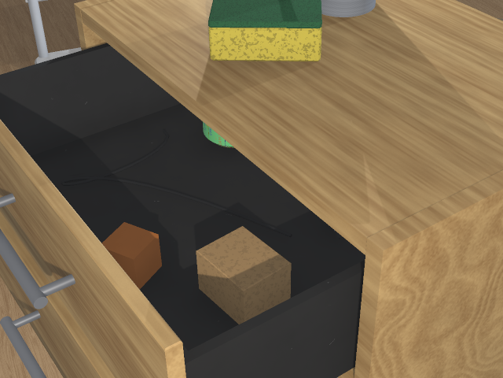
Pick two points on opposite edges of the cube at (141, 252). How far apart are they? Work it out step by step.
Real size ≈ 5.0 cm
Opposite edges: (119, 226), (156, 271)
Size in the image = √((156 − 119)² + (271 − 226)²) = 58 px
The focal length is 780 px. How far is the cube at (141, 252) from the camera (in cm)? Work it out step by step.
Depth = focal length × real size / size in the image = 780 × 5.0 / 58 = 67.2 cm
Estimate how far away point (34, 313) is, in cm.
75.3
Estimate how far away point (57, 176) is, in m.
0.802
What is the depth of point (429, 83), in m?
0.664
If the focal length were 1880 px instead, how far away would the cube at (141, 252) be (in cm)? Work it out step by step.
Depth = focal length × real size / size in the image = 1880 × 5.0 / 58 = 162.1 cm
